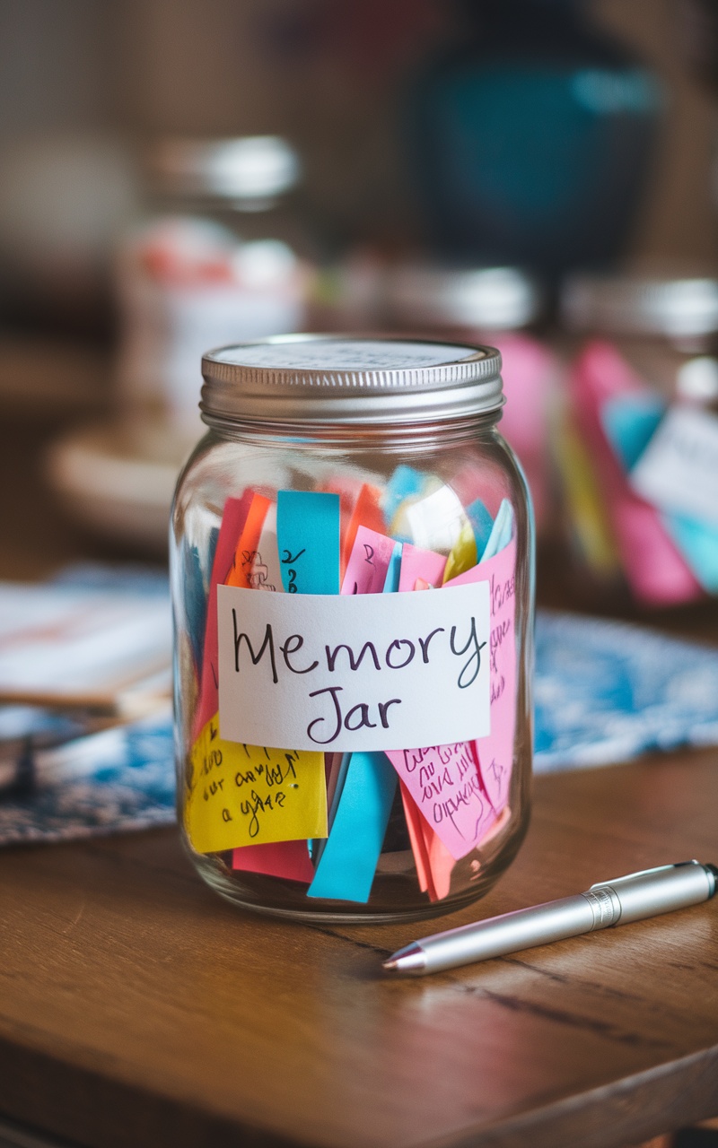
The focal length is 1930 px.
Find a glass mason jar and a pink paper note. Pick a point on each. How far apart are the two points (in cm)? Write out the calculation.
Glass mason jar: pixel (337, 639), depth ≈ 54.5 cm
Pink paper note: pixel (499, 672), depth ≈ 57.4 cm
Difference in the image plane ≈ 4.9 cm
Depth difference = 57.4 - 54.5 = 2.9 cm
Total distance = √(difference in the image plane² + depth difference²) = √(4.9² + 2.9²) = 5.7 cm
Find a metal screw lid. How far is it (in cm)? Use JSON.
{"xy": [347, 380], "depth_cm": 53.8}
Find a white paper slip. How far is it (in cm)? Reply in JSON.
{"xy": [355, 667], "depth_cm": 54.6}
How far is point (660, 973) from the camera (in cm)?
54.3
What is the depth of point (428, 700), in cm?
55.0
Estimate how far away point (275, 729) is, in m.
0.551
